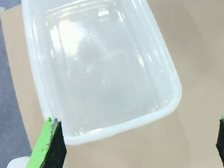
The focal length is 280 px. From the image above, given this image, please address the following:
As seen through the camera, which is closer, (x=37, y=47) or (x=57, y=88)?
(x=37, y=47)

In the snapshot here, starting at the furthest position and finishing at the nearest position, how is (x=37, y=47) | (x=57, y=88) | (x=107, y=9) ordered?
1. (x=107, y=9)
2. (x=57, y=88)
3. (x=37, y=47)

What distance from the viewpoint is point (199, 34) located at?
1.870 ft

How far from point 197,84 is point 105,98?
182 mm

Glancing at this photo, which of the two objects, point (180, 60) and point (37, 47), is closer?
point (37, 47)

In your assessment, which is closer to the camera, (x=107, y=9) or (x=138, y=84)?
(x=138, y=84)

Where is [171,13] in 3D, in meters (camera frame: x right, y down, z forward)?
(0.130, -0.155, 0.590)

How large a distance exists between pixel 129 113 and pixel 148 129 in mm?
46

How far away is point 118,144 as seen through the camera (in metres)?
0.50

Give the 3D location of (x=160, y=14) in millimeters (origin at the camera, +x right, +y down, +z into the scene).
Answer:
(106, -150, 589)

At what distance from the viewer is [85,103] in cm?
51.9

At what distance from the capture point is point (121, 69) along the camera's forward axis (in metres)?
0.54

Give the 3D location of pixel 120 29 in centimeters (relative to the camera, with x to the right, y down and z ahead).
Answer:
(1.6, -11.3, 57.3)

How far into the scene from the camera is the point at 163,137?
0.50 metres

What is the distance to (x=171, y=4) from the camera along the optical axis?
23.53 inches

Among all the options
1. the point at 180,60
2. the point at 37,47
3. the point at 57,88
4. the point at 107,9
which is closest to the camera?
the point at 37,47

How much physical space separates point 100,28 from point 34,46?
0.18m

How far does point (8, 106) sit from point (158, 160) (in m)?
1.16

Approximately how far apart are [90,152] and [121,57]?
0.638 ft

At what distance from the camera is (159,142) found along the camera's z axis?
496 millimetres

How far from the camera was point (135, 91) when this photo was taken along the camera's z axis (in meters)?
0.53

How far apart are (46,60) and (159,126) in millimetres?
241

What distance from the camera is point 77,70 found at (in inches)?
21.28
